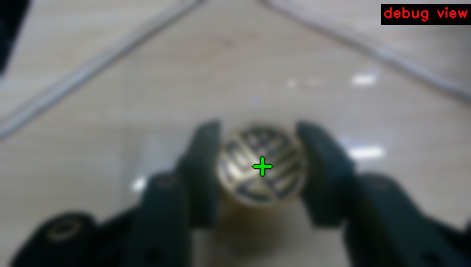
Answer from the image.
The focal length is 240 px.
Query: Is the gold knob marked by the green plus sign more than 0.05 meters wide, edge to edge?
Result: No.
